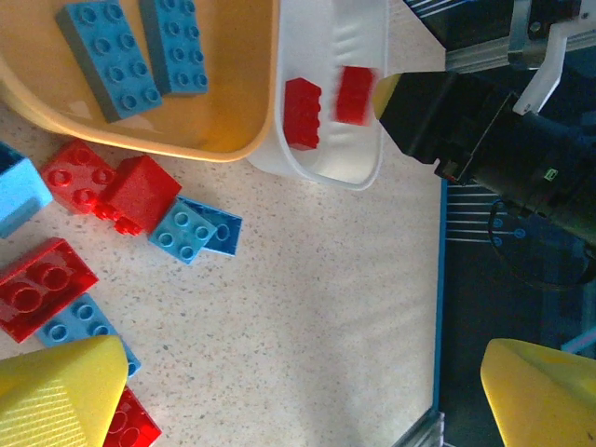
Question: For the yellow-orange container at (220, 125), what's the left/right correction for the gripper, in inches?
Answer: I'd say 2.5 inches left.

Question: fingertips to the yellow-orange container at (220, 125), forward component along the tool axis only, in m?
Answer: Still 0.211 meters.

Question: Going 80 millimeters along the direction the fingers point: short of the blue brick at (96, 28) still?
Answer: yep

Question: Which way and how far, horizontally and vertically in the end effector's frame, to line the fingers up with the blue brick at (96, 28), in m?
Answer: Go 0.119 meters left and 0.079 meters up.

